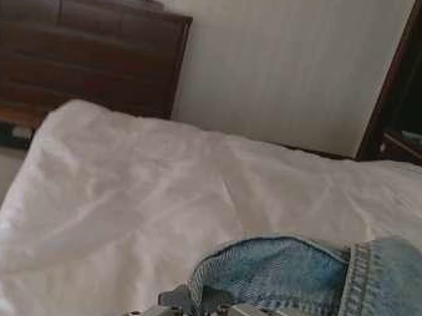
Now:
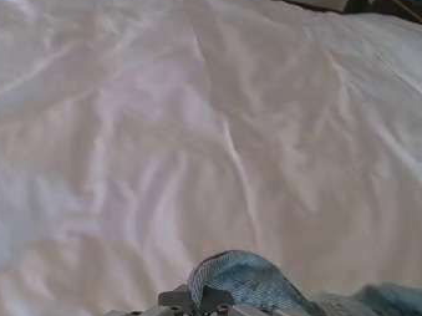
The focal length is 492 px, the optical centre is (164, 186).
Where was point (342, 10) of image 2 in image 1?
[356, 158]
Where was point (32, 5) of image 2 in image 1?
[75, 158]
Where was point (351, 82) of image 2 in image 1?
[376, 225]
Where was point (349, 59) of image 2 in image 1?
[370, 203]
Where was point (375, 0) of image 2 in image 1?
[386, 148]
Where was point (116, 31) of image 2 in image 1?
[151, 180]
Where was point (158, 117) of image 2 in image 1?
[195, 260]
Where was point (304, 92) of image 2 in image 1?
[332, 235]
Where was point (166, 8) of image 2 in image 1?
[195, 159]
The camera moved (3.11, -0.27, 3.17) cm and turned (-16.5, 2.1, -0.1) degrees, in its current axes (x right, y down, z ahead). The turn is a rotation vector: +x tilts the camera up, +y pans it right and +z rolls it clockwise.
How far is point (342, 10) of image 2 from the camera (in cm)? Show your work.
In image 1: (356, 158)
Lens distortion: small
With the camera's turn undone = (356, 158) rotated by (16.5, -2.1, 0.1) degrees = (346, 11)
Disparity in x = 346 - 342 = 4 px, too small to triangulate
Estimated depth ≈ 366.4 cm
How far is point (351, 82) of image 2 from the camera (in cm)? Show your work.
In image 1: (376, 225)
Lens distortion: small
With the camera's turn undone = (376, 225) rotated by (16.5, -2.1, 0.1) degrees = (359, 83)
Disparity in x = 359 - 351 = 8 px, too small to triangulate
Estimated depth ≈ 116.6 cm
